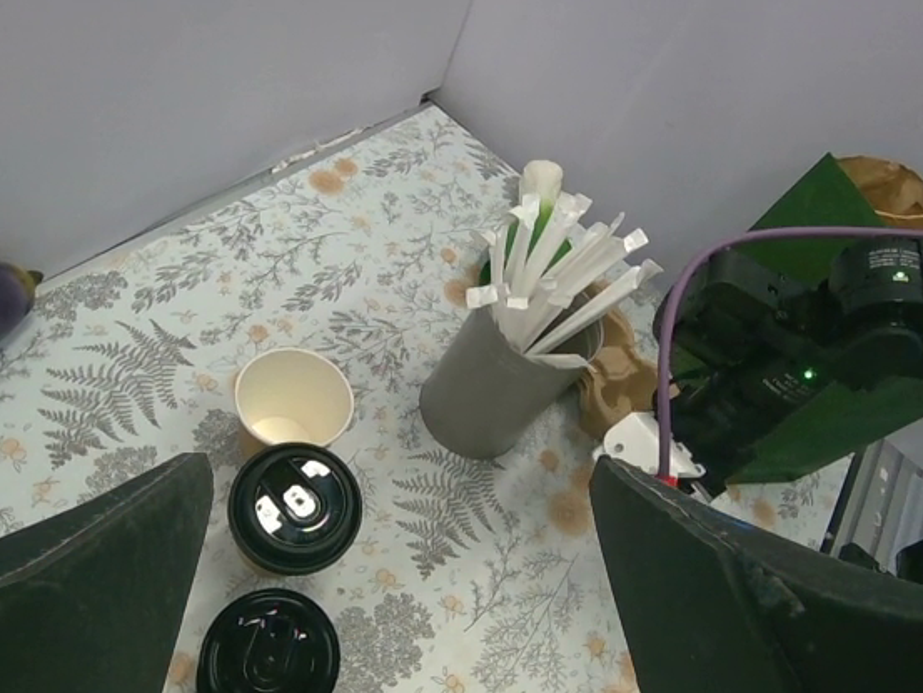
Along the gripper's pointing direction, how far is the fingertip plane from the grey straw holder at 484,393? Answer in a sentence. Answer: It's 26.2 cm.
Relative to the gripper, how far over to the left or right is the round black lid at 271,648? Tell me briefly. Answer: 9.0 cm to the left, roughly.
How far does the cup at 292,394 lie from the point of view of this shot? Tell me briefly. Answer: Looks like 52.8 cm.
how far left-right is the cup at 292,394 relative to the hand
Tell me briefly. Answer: 9.2 cm to the left, roughly.
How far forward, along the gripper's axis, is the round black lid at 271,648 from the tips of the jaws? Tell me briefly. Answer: Looks like 6.4 cm.
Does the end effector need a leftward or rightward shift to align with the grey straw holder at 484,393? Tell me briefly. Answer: Right, judging by the image.
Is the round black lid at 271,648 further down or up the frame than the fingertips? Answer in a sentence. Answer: The round black lid at 271,648 is further down in the frame.
